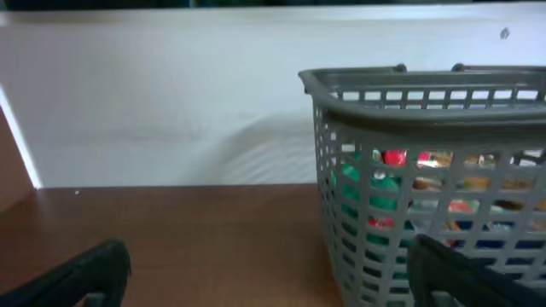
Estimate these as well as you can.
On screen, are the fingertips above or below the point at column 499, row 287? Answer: above
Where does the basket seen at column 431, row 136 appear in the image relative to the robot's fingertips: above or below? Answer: above
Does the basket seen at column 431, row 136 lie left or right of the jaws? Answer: right
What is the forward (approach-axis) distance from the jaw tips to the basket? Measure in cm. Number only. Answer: 12.5
